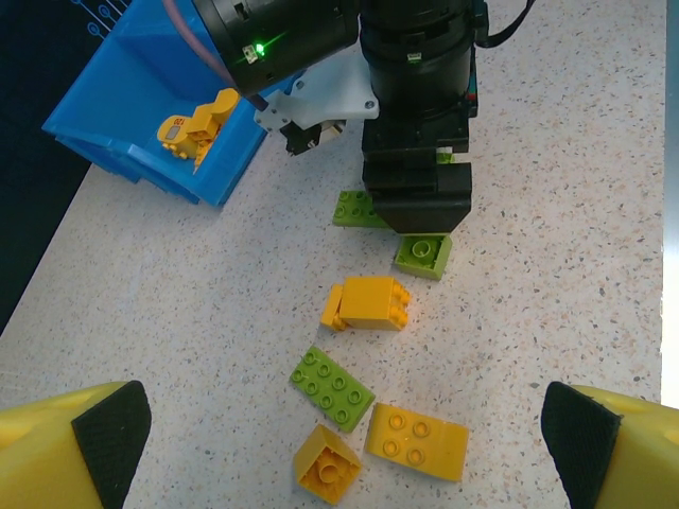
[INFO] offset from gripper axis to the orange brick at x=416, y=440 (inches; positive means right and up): [1.7, -5.7]
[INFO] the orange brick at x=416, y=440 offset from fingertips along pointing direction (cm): 10.6
